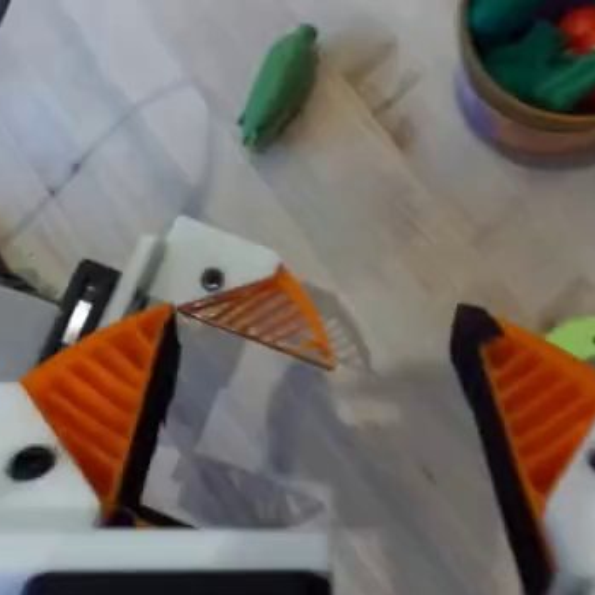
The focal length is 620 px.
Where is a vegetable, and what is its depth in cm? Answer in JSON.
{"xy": [278, 82], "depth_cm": 42.8}
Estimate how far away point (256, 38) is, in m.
0.470
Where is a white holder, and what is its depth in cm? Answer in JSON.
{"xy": [202, 261], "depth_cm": 28.1}
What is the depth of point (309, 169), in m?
0.457
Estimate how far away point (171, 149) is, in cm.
47.3
